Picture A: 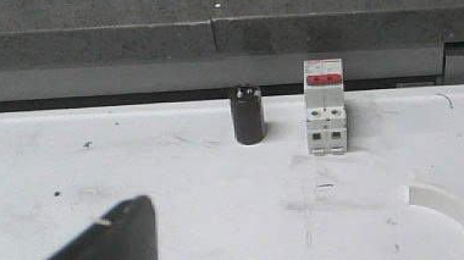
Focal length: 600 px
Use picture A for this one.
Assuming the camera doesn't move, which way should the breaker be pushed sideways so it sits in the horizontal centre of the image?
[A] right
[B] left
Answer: B
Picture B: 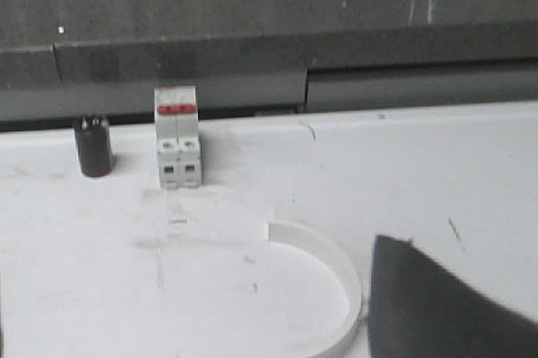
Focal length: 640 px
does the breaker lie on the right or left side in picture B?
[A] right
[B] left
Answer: B
